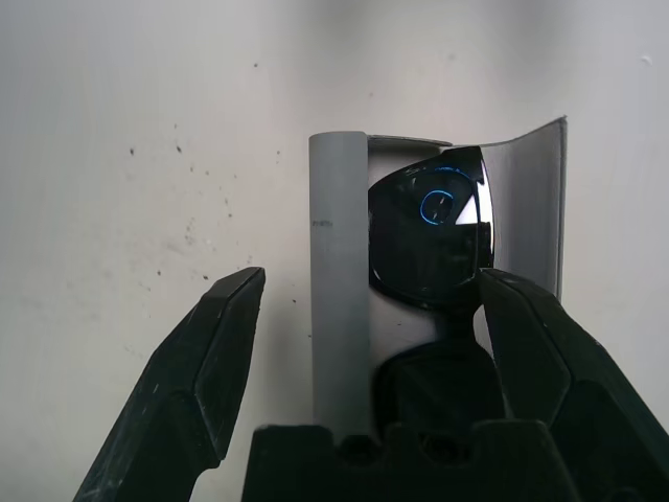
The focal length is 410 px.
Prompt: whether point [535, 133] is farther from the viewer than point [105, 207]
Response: No

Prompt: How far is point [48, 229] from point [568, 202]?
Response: Looks like 22.5 cm.

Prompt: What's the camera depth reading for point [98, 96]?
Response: It's 16.3 cm away.

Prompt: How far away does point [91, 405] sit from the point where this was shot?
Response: About 17.4 cm.

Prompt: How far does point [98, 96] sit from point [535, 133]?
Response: 16.9 cm

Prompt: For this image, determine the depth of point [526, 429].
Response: 6.1 cm or so.

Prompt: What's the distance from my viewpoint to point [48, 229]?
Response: Around 16.6 cm.

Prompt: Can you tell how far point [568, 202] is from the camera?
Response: Estimated at 18.5 cm.

